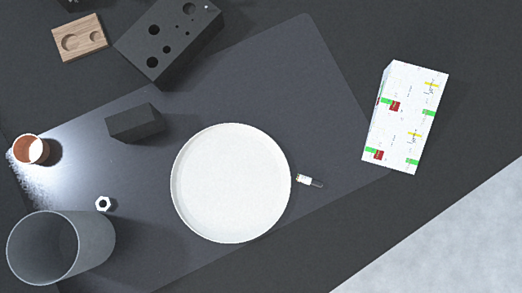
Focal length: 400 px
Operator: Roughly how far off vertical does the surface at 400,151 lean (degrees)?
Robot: Roughly 73°
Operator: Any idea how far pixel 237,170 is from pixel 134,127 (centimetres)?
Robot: Roughly 20.7 cm
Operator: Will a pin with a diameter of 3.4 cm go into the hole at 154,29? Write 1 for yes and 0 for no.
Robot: 0
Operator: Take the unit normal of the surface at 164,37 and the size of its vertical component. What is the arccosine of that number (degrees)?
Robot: Roughly 0°
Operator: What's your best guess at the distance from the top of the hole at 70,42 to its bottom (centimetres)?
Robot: Roughly 0.9 cm
